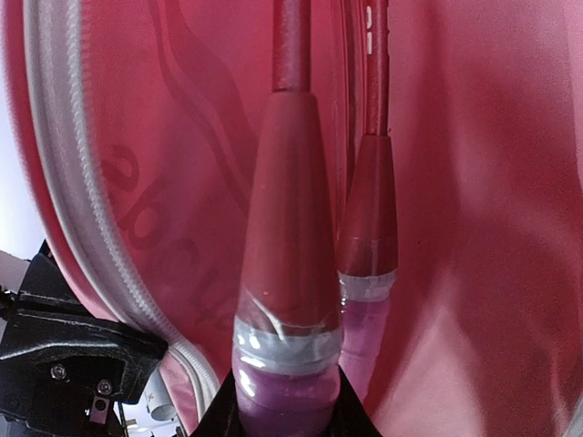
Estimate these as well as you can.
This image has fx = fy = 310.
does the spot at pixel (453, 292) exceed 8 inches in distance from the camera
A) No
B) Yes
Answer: A) No
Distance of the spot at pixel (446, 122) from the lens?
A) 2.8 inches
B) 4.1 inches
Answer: B) 4.1 inches
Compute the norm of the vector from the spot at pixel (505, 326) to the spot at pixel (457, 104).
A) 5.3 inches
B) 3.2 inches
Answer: B) 3.2 inches
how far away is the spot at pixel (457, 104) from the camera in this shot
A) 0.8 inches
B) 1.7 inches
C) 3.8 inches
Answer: C) 3.8 inches
